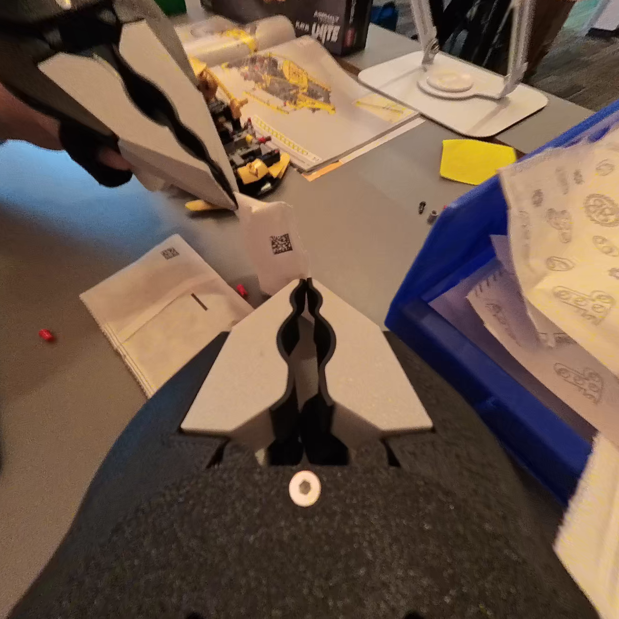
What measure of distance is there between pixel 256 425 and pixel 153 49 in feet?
0.67

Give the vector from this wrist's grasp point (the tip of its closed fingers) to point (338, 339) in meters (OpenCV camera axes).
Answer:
(0.011, 0.026, -0.060)

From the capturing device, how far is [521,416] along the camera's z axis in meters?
0.11

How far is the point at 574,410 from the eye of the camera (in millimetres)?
120

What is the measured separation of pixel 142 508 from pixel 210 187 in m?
0.16

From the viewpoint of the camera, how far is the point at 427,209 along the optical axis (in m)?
0.25

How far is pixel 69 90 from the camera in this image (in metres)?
0.12

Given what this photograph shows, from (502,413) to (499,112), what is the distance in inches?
15.84

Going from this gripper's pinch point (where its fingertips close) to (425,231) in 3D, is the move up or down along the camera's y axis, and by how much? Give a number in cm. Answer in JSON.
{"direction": "up", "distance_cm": 5.6}

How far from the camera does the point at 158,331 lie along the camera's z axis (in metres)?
0.18

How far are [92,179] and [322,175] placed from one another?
9.67 inches

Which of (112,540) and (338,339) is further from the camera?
(338,339)

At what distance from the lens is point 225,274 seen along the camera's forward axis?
0.21 metres

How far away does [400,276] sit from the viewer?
213 mm

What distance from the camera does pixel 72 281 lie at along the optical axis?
8.26 inches

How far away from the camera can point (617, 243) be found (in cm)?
12.7

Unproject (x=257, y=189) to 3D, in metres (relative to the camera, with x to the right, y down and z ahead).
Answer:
(-0.051, -0.118, 0.255)

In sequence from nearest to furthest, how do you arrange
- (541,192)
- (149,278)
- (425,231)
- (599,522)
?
1. (599,522)
2. (541,192)
3. (149,278)
4. (425,231)

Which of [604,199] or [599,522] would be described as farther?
[604,199]

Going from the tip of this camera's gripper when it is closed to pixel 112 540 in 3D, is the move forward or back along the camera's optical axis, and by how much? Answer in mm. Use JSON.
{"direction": "back", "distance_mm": 109}

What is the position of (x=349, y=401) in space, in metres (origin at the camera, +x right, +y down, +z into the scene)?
(0.011, 0.025, 0.071)

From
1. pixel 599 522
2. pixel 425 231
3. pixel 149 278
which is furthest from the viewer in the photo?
pixel 425 231

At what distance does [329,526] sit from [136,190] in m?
0.33

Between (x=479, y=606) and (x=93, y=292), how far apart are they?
262 mm

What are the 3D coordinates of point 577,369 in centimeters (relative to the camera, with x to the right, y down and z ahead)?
(12.5, 2.8, 12.1)

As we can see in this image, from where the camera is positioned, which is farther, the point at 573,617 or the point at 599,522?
the point at 599,522

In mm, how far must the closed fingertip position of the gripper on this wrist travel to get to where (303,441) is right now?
93
